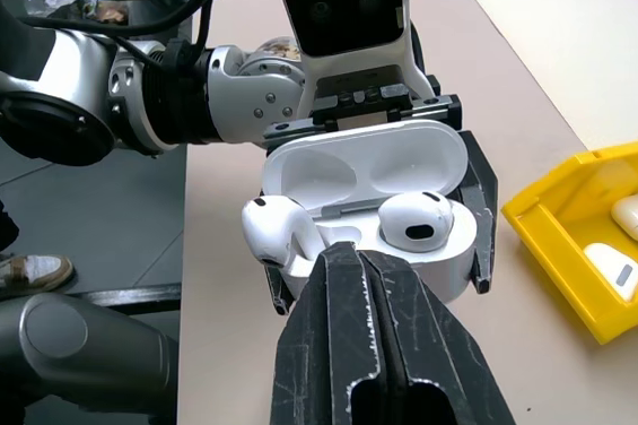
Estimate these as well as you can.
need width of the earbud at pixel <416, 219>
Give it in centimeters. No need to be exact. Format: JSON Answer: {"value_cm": 2}
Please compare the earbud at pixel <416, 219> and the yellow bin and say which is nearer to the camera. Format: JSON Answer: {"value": "earbud"}
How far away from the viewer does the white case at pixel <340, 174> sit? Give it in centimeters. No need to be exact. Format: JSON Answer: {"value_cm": 13}
